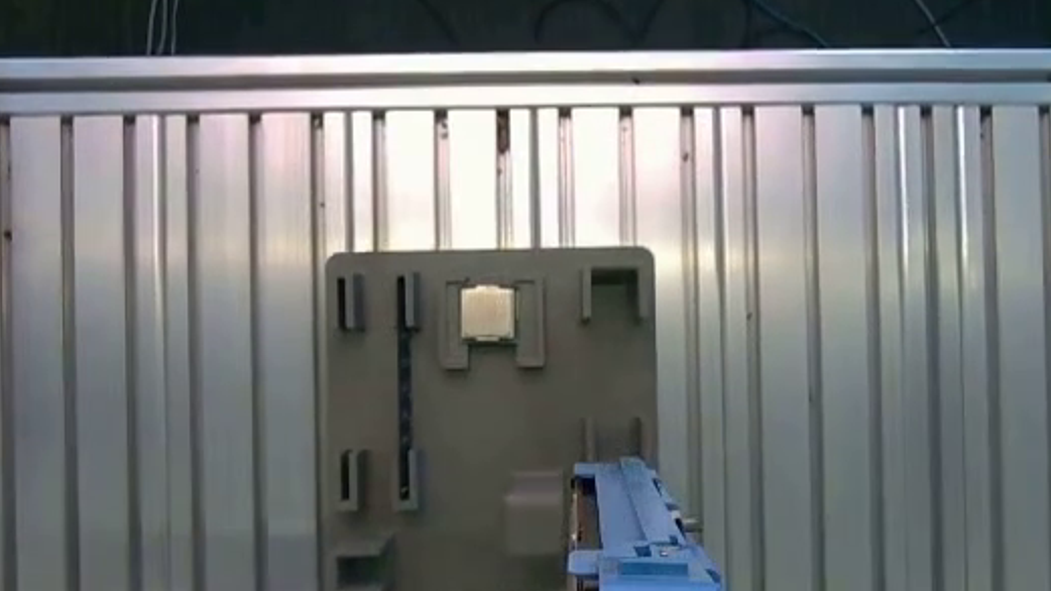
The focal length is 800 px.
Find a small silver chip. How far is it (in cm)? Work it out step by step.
Pixel: (485, 303)
Opposite edges: (488, 285), (488, 341)
Size in pixels = 341 − 285 = 56 px
Actual size ≈ 3.5 cm
Distance from the camera = focal length × actual size ÷ size in pixels = 800 × 3.5 ÷ 56 = 50.0 cm
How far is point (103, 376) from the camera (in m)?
0.51
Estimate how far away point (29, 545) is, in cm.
50.4
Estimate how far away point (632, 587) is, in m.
0.12
